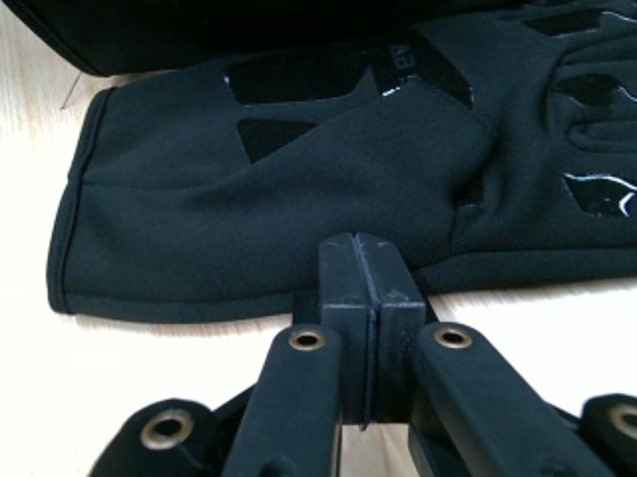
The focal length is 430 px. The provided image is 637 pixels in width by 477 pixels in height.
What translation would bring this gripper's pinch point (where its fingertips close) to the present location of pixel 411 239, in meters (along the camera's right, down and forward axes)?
(0.014, -0.006, -0.006)

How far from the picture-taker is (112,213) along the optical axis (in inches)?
4.81

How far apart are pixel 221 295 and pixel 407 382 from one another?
0.051 metres

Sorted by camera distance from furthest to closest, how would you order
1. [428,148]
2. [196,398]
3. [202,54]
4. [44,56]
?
[44,56] → [202,54] → [428,148] → [196,398]

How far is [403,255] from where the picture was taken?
0.107 metres

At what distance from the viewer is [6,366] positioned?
0.409 ft

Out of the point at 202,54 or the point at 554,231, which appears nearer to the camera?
the point at 554,231

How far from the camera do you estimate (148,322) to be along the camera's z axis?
0.108 m

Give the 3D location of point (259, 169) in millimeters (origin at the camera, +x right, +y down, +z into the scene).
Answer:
(-16, -19, 119)

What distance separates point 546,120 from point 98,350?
0.146 m

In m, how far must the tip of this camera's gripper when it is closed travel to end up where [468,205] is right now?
0.034

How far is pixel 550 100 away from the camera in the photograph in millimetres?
136

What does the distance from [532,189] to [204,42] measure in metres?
0.126

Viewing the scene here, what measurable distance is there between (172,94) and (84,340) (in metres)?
0.088

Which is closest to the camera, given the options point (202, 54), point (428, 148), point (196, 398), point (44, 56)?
point (196, 398)

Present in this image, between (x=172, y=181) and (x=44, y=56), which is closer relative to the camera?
(x=172, y=181)

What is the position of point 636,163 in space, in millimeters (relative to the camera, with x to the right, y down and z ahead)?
(87, -20, 117)

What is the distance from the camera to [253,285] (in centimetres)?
10.5

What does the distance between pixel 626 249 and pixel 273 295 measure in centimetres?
8.6

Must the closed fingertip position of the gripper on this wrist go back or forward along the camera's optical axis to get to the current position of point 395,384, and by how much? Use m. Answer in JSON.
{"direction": "back", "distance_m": 0.037}

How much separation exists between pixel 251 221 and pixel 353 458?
0.197ft

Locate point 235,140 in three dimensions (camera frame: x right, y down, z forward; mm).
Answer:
(-25, -30, 133)

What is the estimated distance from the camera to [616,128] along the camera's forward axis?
128 mm

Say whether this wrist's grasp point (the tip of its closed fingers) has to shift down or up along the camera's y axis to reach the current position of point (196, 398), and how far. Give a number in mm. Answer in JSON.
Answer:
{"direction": "down", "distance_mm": 30}

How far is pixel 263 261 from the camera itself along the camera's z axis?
4.16 inches

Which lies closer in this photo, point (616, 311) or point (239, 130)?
point (616, 311)

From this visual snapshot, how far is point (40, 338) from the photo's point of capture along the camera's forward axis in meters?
0.128
